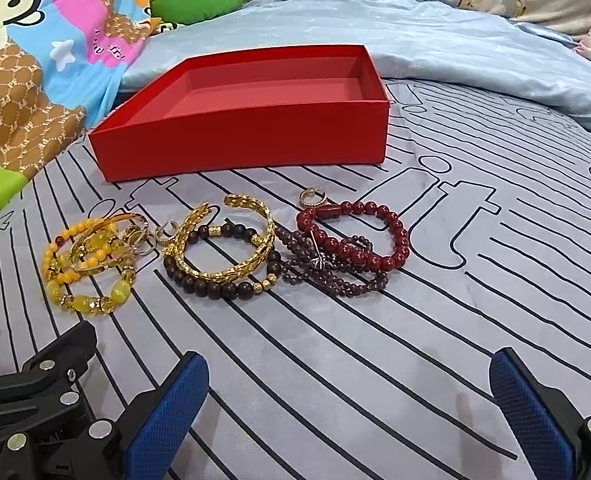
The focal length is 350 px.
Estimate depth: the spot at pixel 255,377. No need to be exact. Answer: 6 inches
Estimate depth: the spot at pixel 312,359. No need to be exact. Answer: 6 inches
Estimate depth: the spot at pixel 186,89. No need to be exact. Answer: 17 inches
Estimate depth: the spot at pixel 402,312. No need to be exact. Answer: 6 inches
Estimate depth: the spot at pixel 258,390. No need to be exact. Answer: 5 inches
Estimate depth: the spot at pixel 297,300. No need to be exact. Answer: 7 inches
